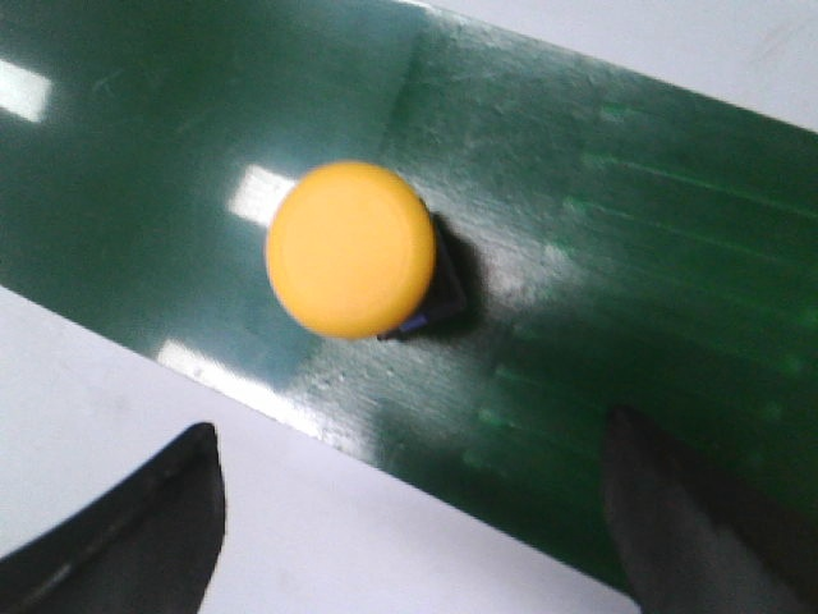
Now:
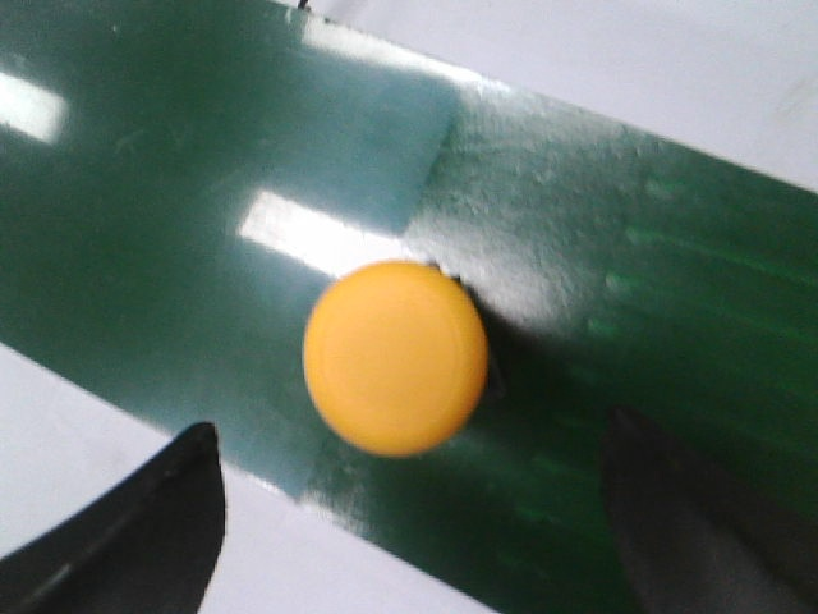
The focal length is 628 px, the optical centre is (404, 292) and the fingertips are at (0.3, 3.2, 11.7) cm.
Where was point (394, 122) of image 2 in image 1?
[359, 57]
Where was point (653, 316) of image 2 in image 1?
[606, 235]
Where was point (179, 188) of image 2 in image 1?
[155, 126]
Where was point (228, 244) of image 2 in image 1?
[203, 179]
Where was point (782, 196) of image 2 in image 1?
[728, 116]
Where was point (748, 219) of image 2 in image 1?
[696, 140]
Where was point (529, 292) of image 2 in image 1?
[490, 216]
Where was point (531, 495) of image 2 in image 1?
[493, 404]
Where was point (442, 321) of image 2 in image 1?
[392, 216]
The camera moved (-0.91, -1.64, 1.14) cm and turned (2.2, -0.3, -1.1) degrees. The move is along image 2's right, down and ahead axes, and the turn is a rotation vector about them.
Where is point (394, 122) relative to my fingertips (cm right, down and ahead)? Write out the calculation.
Same point in image 1: (359, 57)
Lens distortion: small
Corrected for the turn = (359, 57) rotated by (-2.2, 0.3, 1.1) degrees = (367, 83)
Disparity in y = 83 − 122 = -39 px
Pixels from centre = 83 − 292 = -209 px
Depth = (focal length × move down − pixels from centre × move ahead) / disparity = (628 × (-1.64) − (-209) × 1.14) / (-39) = (-1029.92 − (-238.26)) / (-39) = -791.66 / (-39) = 20.3 cm
Right of the camera = (x − centre x) × depth / focal length = (394 − 404) × 20.3 / 628 = -0.3 cm
Down from the camera = (y − centre y) × depth / focal length = (122 − 292) × 20.3 / 628 = -5.5 cm
Offset = (right, down, depth) − fingertips = (-0.3, -5.5, 20.3) − (0.3, 3.2, 11.7) = (-0.6, -8.7, 8.6) cm
Would the fingertips close on that exact spot? no
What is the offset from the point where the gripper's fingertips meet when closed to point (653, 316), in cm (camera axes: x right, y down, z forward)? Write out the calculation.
Same point in image 1: (606, 235)
Lens distortion: small
Corrected for the turn = (606, 235) rotated by (-2.2, 0.3, 1.1) degrees = (610, 263)
Disparity in y = 263 − 316 = -53 px
Pixels from centre = 263 − 292 = -29 px
Depth = (focal length × move down − pixels from centre × move ahead) / disparity = (628 × (-1.64) − (-29) × 1.14) / (-53) = (-1029.92 − (-33.06)) / (-53) = -996.86 / (-53) = 18.8 cm
Right of the camera = (x − centre x) × depth / focal length = (653 − 404) × 18.8 / 628 = 7.5 cm
Down from the camera = (y − centre y) × depth / focal length = (316 − 292) × 18.8 / 628 = 0.7 cm
Offset = (right, down, depth) − fingertips = (7.5, 0.7, 18.8) − (0.3, 3.2, 11.7) = (7.2, -2.5, 7.1) cm
Would the fingertips close on that exact spot? no
